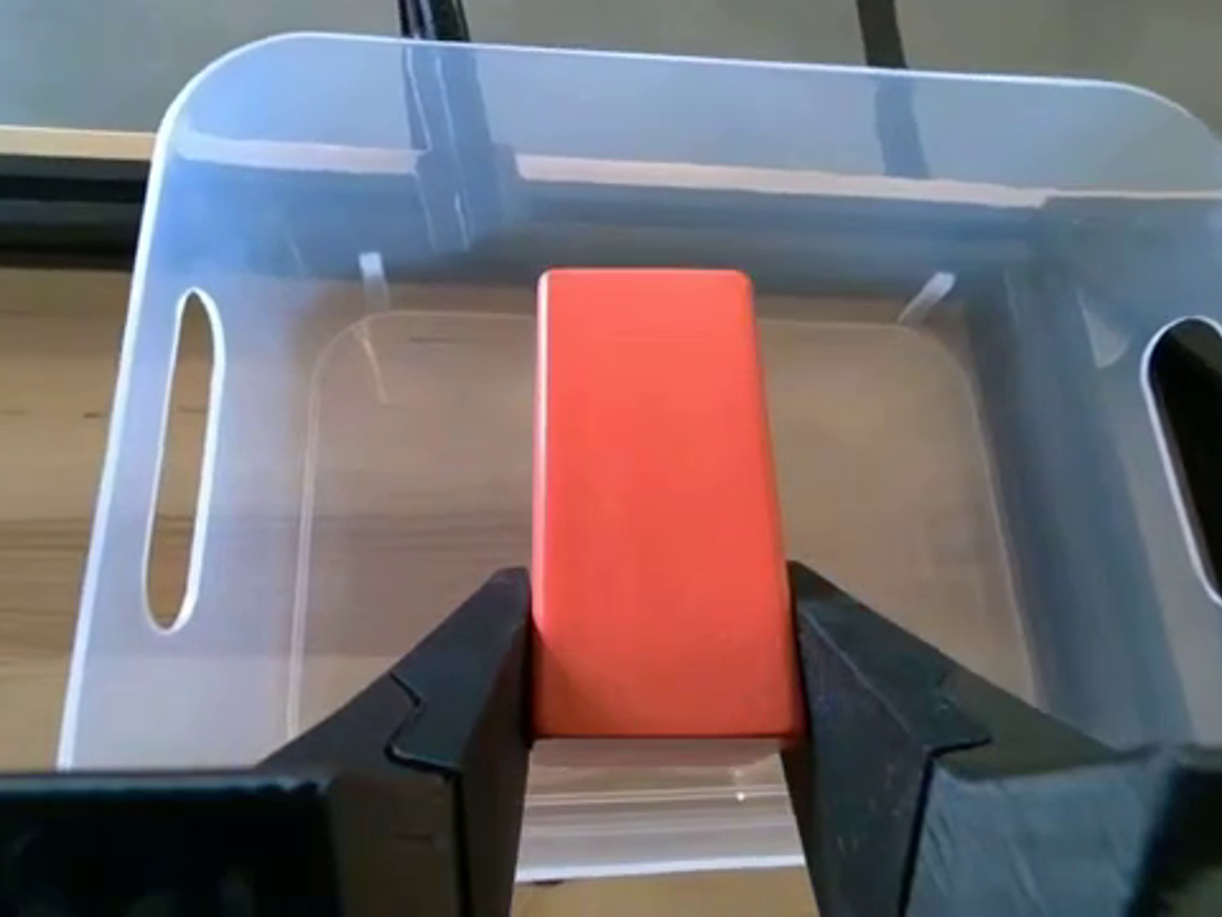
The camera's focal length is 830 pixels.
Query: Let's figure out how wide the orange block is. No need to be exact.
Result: about 1 inch
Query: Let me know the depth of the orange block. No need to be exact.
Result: about 4 inches
